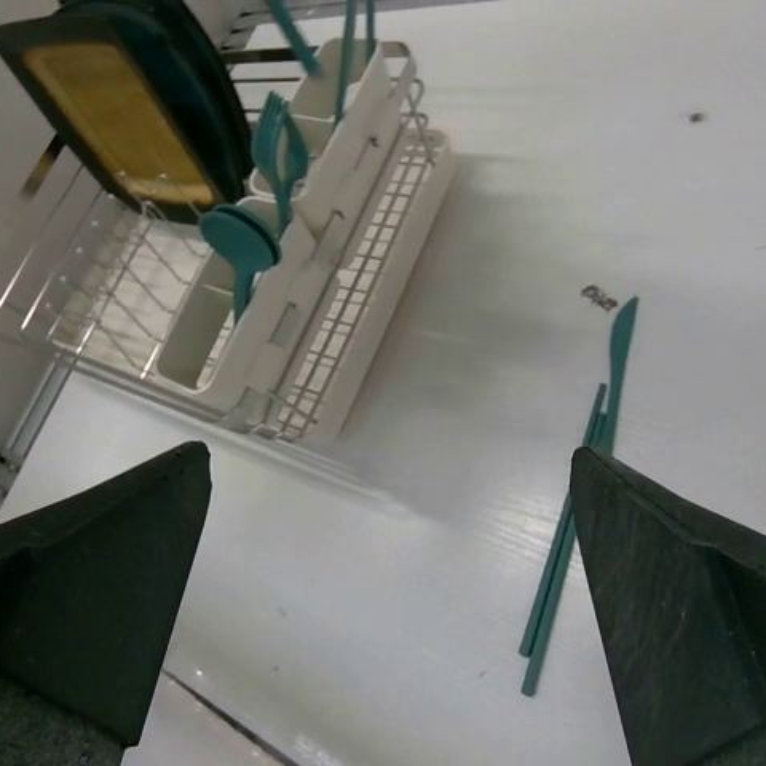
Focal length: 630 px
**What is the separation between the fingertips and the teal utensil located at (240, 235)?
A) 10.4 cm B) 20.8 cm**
B

